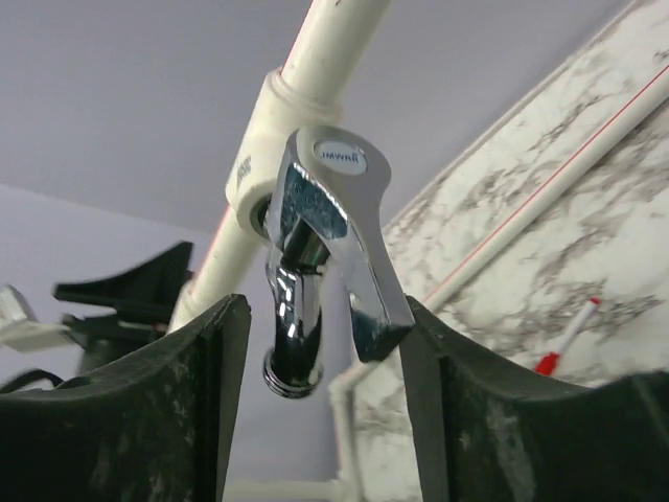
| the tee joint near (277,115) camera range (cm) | 14.6 |
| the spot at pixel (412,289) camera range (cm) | 70.9 |
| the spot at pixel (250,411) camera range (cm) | 74.2 |
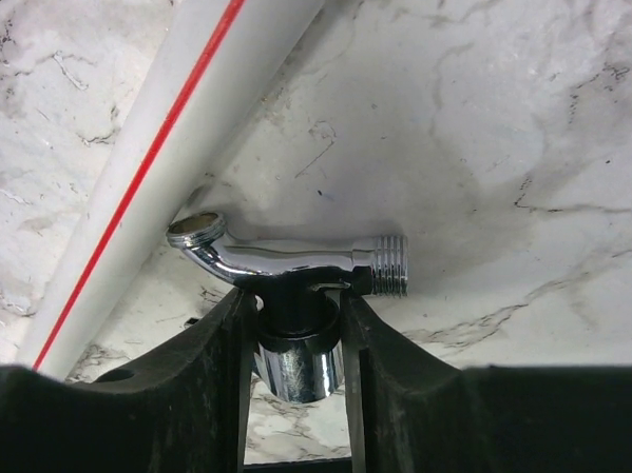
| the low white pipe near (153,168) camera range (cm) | 10.7 |
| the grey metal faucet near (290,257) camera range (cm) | 12.7 |
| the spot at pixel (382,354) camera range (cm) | 8.5 |
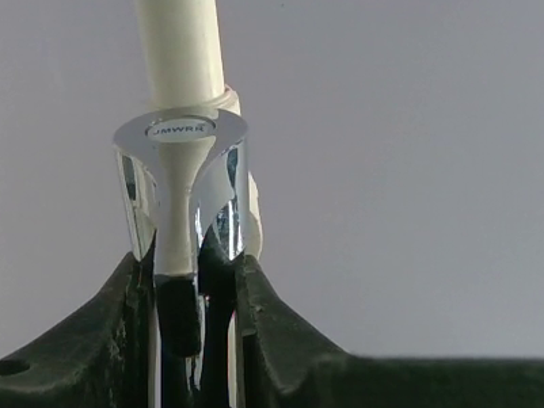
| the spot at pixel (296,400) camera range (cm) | 4.4 |
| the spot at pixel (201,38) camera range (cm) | 15.2 |
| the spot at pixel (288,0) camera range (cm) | 50.5 |
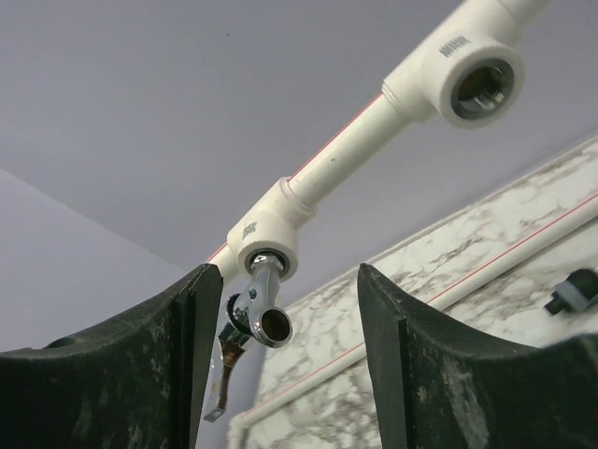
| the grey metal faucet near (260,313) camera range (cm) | 18.5 |
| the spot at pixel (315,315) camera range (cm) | 84.3 |
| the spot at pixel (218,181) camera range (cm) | 71.0 |
